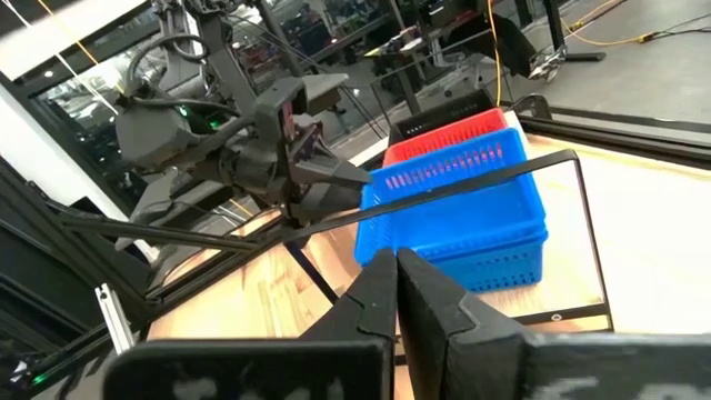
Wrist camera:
The depth of the surface at <550, 130> is 556 millimetres.
The surface at <148, 331> appears at a camera distance of 632 millimetres.
Compared with the surface at <434, 349>, the surface at <677, 273> is farther from the lens by 234 millimetres.
Measured from the camera, the closer of the surface at <159, 315> and the surface at <590, 116> is the surface at <159, 315>.
From where the picture was taken, the surface at <628, 68> is about 2486 millimetres away.
